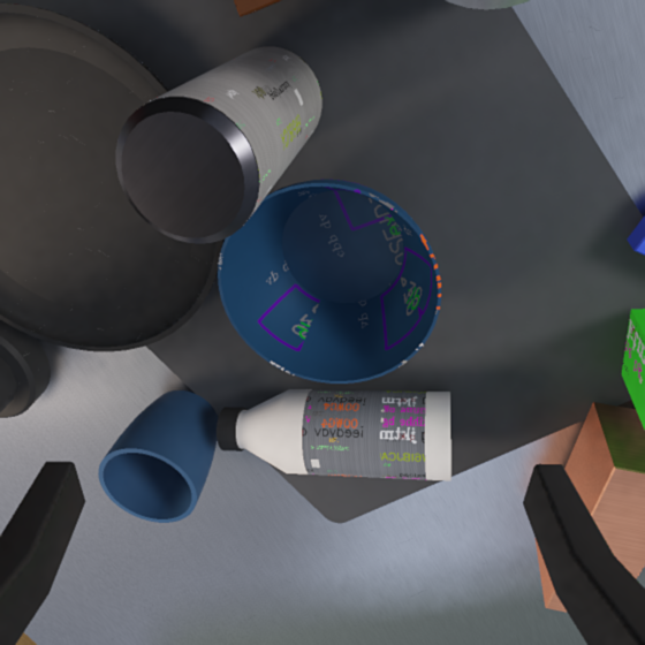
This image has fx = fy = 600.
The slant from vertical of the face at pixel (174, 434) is 3 deg.
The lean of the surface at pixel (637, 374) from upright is 0 deg.
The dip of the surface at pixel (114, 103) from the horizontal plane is 0 deg.
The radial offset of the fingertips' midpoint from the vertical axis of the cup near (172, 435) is 24.9 cm.
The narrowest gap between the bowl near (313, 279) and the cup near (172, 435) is 10.0 cm.
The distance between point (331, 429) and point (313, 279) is 9.4 cm.
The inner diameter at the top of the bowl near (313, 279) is 11.3 cm.
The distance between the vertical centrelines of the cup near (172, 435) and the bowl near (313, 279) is 19.2 cm.
